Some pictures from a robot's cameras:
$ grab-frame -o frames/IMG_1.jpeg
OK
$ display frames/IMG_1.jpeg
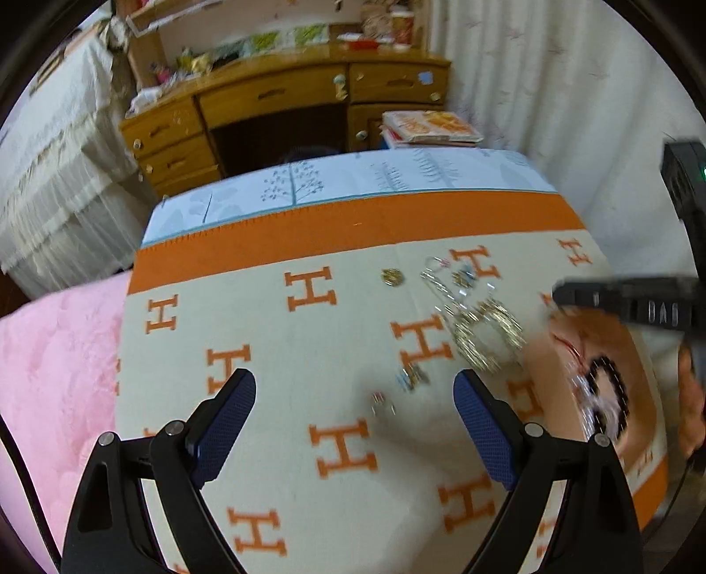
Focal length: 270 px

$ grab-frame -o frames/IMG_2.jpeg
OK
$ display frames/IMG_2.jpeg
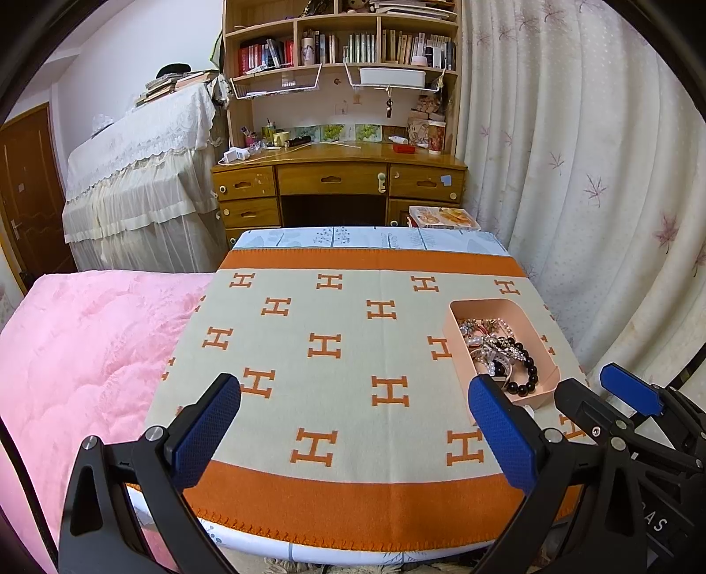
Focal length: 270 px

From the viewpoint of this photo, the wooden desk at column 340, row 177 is 108.8 cm away.
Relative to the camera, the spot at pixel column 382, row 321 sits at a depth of 41.5 cm.
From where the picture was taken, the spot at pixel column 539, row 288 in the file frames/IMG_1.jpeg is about 24.7 cm away.
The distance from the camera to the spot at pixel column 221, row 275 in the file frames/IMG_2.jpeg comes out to 51.3 cm.
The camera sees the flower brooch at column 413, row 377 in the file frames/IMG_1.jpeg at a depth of 21.3 cm.
